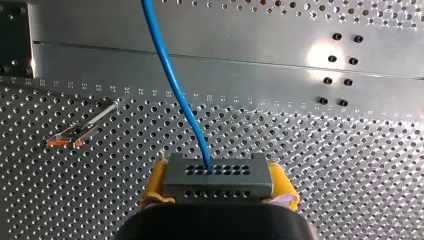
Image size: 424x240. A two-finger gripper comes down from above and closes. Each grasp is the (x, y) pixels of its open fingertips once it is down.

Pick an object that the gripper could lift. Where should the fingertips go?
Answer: [[74, 157], [77, 109]]

